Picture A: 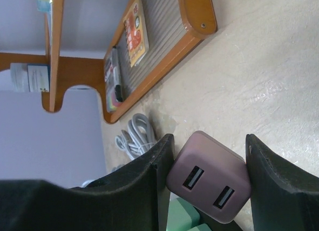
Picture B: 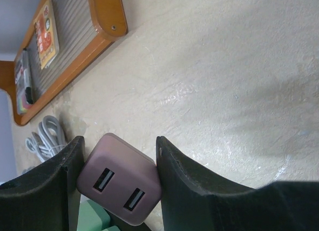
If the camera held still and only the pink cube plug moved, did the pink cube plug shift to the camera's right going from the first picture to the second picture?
No
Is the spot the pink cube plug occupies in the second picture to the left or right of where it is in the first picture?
Left
